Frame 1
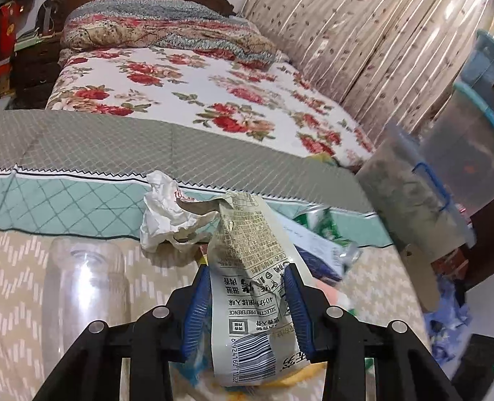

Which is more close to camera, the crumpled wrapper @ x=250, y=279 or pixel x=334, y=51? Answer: crumpled wrapper @ x=250, y=279
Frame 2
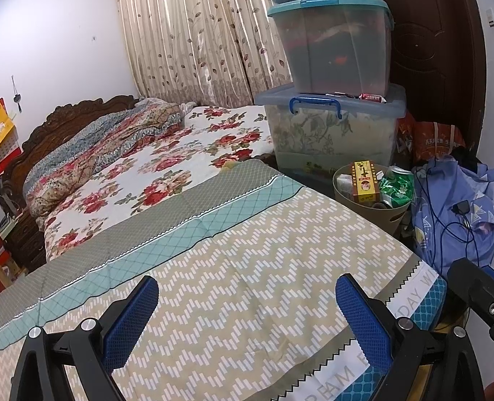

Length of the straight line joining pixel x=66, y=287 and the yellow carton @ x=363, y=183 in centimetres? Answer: 69.4
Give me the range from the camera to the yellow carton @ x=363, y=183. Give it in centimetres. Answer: 43.1
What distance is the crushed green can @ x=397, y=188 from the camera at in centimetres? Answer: 43.3
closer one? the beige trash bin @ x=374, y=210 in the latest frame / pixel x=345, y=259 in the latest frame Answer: pixel x=345, y=259 in the latest frame
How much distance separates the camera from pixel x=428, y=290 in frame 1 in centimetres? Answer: 44.5
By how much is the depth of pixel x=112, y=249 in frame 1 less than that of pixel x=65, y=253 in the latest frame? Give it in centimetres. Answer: 27.6
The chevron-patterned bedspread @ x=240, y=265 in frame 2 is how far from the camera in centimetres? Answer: 34.4
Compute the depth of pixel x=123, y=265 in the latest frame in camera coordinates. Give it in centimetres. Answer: 38.4
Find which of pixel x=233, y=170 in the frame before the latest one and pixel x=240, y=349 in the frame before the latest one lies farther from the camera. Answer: pixel x=233, y=170 in the frame before the latest one
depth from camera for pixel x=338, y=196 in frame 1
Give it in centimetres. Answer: 45.7
